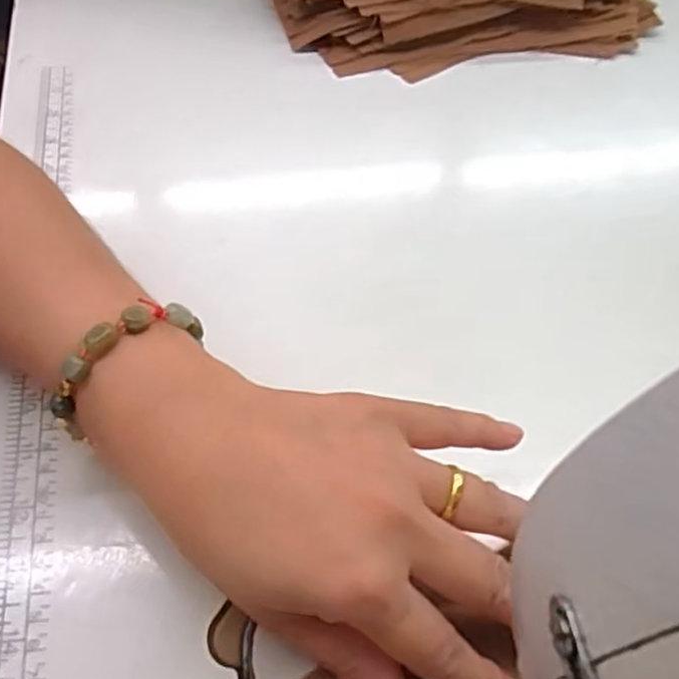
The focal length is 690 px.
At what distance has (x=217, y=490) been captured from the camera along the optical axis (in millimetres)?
232

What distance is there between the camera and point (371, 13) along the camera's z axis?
1.524ft

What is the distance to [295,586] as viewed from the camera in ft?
0.75

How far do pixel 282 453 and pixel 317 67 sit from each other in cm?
32.5

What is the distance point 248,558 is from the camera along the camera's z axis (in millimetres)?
232

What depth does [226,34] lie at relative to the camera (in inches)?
18.69

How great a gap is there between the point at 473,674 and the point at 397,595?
4.5 centimetres

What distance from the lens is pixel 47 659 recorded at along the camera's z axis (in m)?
0.24

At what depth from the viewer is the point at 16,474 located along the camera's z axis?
280 millimetres

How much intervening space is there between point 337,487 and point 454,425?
64 mm

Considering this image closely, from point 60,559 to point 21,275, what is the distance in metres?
0.11

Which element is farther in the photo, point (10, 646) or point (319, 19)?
point (319, 19)

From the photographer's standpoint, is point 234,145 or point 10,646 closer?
point 10,646

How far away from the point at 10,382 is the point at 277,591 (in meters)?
0.16

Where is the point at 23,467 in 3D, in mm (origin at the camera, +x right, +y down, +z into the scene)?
(-136, 55, 282)

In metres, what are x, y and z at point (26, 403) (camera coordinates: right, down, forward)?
(-0.143, 0.029, 0.297)

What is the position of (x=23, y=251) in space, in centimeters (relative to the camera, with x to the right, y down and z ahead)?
(-12.7, -3.6, 25.9)

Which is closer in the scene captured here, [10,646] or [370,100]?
[10,646]

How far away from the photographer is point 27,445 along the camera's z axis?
288 millimetres

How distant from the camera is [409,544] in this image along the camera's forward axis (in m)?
0.23

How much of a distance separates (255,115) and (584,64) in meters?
0.23
